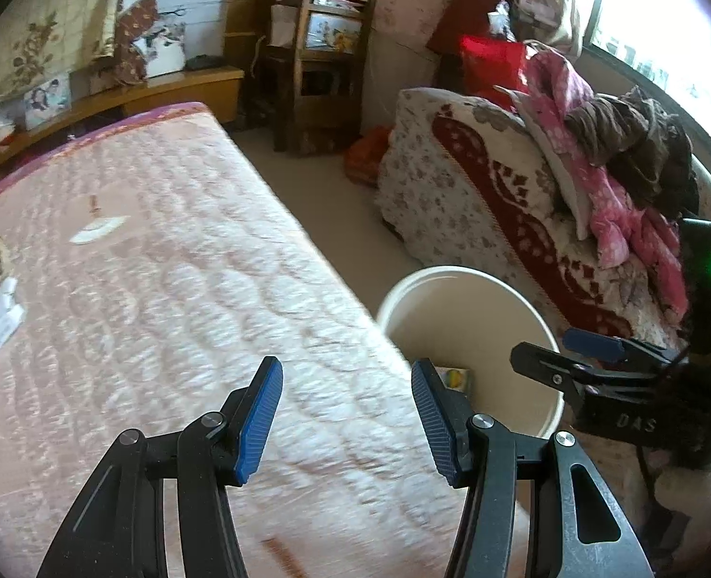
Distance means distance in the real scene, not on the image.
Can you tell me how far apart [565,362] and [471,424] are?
0.096m

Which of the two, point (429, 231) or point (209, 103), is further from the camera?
point (209, 103)

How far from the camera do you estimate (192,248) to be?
21.1 centimetres

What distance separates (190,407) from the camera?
13.7cm

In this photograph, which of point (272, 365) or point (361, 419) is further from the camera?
point (361, 419)

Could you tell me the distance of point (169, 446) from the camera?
0.206ft

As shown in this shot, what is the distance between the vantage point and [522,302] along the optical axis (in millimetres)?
371

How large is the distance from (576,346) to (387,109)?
1.429m

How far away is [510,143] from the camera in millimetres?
524

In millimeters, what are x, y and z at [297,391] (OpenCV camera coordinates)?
(-33, 58, 159)

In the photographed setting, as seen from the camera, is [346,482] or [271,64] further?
[271,64]

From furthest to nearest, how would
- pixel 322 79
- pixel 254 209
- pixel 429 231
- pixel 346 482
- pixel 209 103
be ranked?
1. pixel 322 79
2. pixel 209 103
3. pixel 429 231
4. pixel 254 209
5. pixel 346 482

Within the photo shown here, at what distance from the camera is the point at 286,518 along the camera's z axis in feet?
0.364

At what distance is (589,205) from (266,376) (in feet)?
2.101

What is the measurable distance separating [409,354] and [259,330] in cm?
36.9

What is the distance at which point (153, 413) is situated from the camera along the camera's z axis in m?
0.127

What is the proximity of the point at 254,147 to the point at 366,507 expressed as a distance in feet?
4.828

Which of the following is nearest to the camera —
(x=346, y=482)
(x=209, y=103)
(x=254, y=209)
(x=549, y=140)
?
(x=346, y=482)

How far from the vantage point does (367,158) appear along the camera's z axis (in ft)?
3.669

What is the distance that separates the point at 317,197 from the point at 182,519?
3.629ft

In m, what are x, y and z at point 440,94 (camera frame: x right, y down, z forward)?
(0.222, -0.496, 0.613)

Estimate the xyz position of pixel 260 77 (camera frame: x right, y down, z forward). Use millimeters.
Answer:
(-475, -1092, 1173)

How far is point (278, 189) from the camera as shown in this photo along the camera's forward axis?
1059 mm
